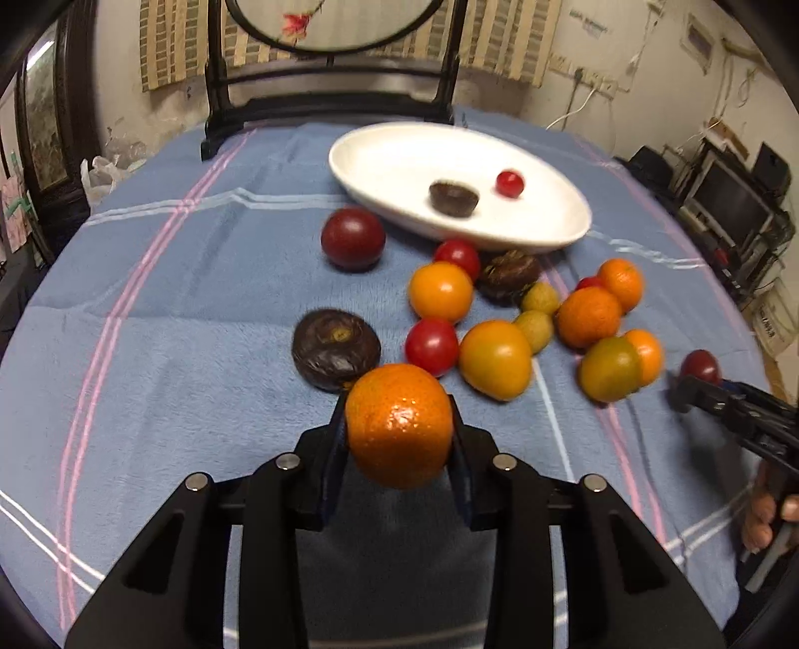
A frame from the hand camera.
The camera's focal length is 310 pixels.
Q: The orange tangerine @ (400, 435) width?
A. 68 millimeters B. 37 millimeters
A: B
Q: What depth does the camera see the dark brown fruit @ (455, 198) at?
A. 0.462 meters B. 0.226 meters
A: B
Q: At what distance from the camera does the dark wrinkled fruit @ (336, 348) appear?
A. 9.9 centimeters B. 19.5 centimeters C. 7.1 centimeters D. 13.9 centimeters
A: D
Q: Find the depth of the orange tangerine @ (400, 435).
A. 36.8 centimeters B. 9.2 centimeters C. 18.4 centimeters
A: B
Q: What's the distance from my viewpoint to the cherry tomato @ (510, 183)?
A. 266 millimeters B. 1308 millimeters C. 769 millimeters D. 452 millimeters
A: A
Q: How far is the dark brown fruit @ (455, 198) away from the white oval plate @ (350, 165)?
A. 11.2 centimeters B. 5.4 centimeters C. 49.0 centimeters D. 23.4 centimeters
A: A
